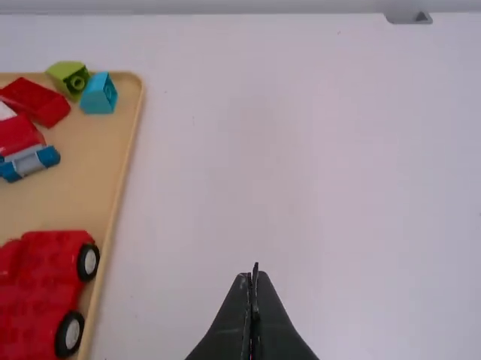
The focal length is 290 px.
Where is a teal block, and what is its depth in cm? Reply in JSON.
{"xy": [99, 95], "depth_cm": 29.9}
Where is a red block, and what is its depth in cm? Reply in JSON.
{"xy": [24, 95], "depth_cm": 29.8}
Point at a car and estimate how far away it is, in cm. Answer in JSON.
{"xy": [47, 266], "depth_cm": 20.3}
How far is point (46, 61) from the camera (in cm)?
36.9
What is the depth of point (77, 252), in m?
0.20
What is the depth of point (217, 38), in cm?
40.1
